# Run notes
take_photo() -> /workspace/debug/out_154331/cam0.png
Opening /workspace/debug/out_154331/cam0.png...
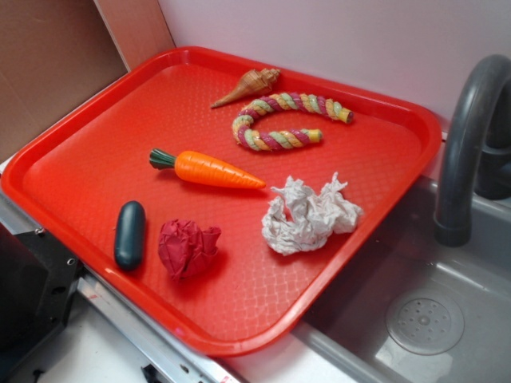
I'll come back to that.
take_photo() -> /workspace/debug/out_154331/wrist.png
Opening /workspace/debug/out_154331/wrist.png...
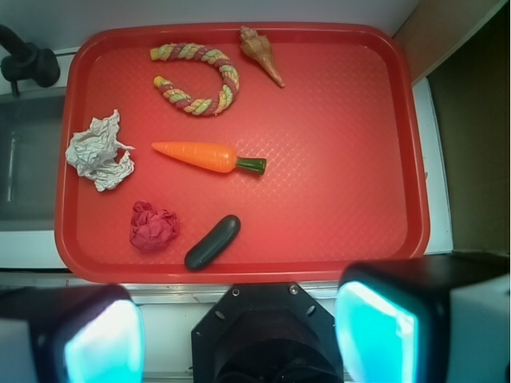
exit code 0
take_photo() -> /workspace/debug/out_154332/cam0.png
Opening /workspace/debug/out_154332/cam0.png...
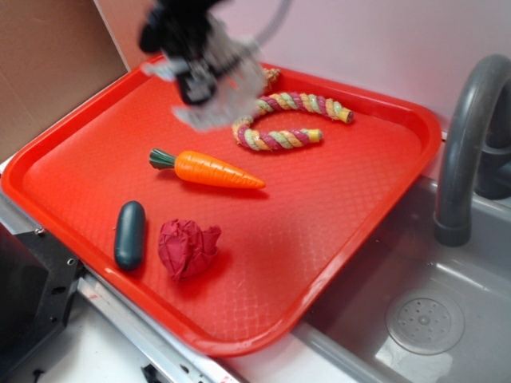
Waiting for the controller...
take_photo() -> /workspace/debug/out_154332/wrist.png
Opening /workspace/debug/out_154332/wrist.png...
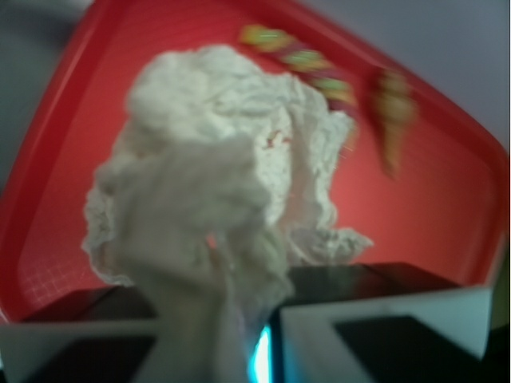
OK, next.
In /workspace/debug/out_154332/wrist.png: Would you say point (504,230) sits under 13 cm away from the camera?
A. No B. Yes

A

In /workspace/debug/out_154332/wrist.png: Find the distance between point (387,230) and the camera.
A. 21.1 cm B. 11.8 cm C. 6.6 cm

A

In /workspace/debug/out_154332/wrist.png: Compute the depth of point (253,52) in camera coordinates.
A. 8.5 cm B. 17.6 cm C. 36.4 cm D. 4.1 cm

B

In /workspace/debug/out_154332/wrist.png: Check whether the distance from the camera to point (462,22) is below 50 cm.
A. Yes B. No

A

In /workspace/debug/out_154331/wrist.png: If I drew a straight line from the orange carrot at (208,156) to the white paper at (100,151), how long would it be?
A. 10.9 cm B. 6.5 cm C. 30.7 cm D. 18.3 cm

A

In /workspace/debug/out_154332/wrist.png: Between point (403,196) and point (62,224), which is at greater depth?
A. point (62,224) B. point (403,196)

B

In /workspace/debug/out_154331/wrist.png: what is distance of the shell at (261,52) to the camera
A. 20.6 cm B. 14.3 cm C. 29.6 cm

C

